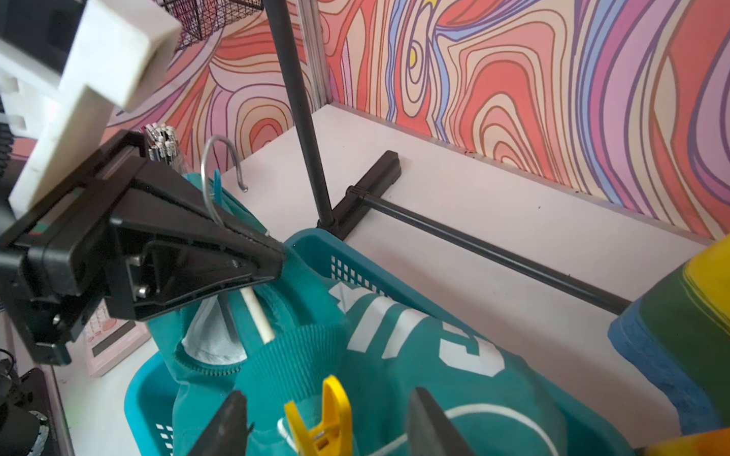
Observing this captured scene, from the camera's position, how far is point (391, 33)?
0.67 meters

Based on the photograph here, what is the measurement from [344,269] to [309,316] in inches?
8.81

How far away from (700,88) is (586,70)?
0.383 feet

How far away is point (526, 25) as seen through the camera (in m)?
0.52

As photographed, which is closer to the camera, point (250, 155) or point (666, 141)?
point (666, 141)

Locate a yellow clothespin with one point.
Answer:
(322, 432)

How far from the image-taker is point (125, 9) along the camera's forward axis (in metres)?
0.10

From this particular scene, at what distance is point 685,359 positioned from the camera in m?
0.27

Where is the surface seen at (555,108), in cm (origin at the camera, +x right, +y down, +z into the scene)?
(28.9, -17.3, 55.7)

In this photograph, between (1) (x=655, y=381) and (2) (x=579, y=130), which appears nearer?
(1) (x=655, y=381)

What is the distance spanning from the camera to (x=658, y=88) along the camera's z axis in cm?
46.8

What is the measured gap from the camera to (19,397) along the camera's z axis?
39.6 cm

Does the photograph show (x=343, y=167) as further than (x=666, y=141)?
Yes

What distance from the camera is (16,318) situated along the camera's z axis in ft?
0.40

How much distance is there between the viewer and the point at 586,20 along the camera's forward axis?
18.67 inches

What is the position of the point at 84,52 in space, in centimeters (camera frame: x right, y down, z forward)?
(-9.2, -5.4, 10.0)

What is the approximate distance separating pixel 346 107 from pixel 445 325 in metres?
0.71

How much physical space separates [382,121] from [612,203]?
0.45m
